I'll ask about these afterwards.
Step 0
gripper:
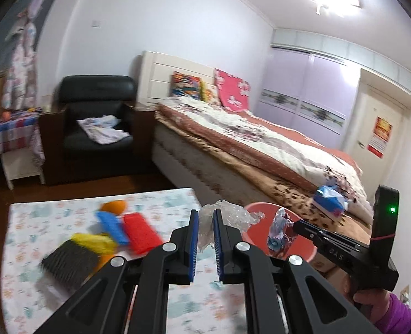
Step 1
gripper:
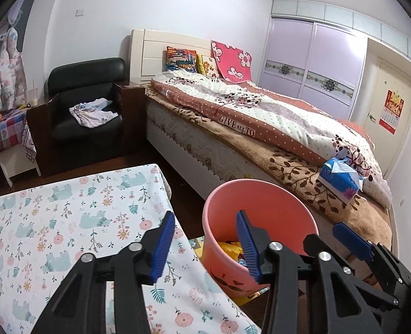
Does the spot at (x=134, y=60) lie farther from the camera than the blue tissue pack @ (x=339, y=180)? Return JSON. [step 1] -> {"estimate": true}
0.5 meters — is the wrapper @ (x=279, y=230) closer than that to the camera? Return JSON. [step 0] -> {"estimate": true}
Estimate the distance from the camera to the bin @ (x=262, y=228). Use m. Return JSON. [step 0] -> {"estimate_m": 0.48}
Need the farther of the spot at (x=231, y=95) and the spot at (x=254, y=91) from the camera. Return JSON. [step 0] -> {"estimate": "spot at (x=254, y=91)"}
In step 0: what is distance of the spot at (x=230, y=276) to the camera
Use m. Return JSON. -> {"estimate_m": 0.06}
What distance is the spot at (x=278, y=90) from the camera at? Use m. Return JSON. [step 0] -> {"estimate_m": 2.72}
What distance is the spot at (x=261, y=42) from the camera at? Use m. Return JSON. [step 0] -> {"estimate_m": 2.39}
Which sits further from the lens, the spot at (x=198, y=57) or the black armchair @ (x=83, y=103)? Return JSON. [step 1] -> {"estimate": "spot at (x=198, y=57)"}
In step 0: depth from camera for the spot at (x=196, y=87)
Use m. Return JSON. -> {"estimate_m": 1.85}
